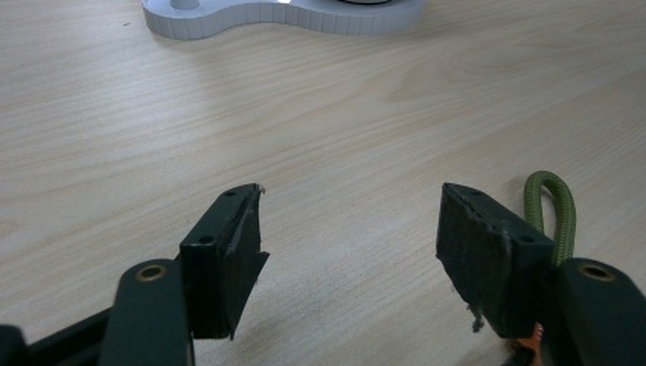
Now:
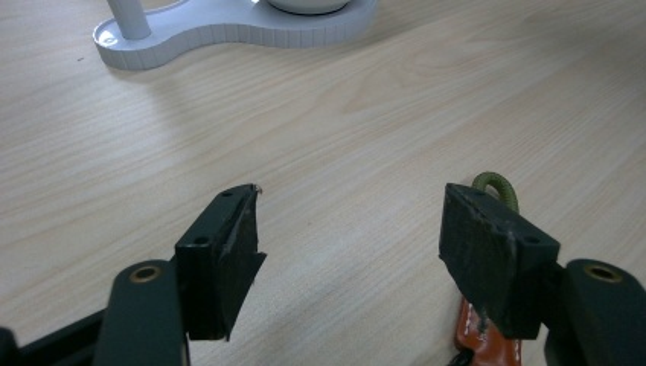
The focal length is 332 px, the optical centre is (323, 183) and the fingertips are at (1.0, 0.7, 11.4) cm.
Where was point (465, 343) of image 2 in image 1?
[525, 342]
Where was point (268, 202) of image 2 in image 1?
[312, 178]
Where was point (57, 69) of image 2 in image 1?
[103, 31]
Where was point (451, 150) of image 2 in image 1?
[501, 147]
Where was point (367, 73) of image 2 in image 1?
[414, 66]
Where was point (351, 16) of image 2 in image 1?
[399, 8]
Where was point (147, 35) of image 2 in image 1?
[195, 6]
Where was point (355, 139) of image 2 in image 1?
[402, 127]
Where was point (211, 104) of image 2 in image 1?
[255, 78]
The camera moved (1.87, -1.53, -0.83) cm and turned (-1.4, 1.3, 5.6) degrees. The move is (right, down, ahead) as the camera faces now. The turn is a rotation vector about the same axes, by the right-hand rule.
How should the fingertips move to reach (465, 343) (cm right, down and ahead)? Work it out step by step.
In image 1: (525, 342)
Lens distortion: small
Corrected for the turn = (525, 342) rotated by (1.4, -1.3, -5.6) degrees = (527, 311)
Shift in x = 527 - 465 = 62 px
Pixels from centre = 527 - 323 = 204 px
Depth = (focal length * move right - pixels from centre * move ahead) / shift = (332 * 1.87 - 204 * (-0.83)) / 62 = (620.84 - (-169.32)) / 62 = 790.16 / 62 = 12.7 cm
Right of the camera = (x - centre x) * depth / focal length = (465 - 323) * 12.7 / 332 = 5.4 cm
Down from the camera = (y - centre y) * depth / focal length = (343 - 183) * 12.7 / 332 = 6.1 cm
From the fingertips = (right, down, depth) - fingertips = (5.4, 6.1, 12.7) - (1.0, 0.7, 11.4) = (4.4, 5.4, 1.3) cm
Between the fingers? no
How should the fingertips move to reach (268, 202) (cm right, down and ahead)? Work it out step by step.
In image 1: (312, 178)
Lens distortion: small
Corrected for the turn = (312, 178) rotated by (1.4, -1.3, -5.6) degrees = (304, 171)
Shift in x = 304 - 268 = 36 px
Pixels from centre = 304 - 323 = -19 px
Depth = (focal length * move right - pixels from centre * move ahead) / shift = (332 * 1.87 - (-19) * (-0.83)) / 36 = (620.84 - 15.77) / 36 = 605.07 / 36 = 16.8 cm
Right of the camera = (x - centre x) * depth / focal length = (268 - 323) * 16.8 / 332 = -2.8 cm
Down from the camera = (y - centre y) * depth / focal length = (202 - 183) * 16.8 / 332 = 1.0 cm
From the fingertips = (right, down, depth) - fingertips = (-2.8, 1.0, 16.8) - (1.0, 0.7, 11.4) = (-3.8, 0.3, 5.4) cm
Between the fingers? no
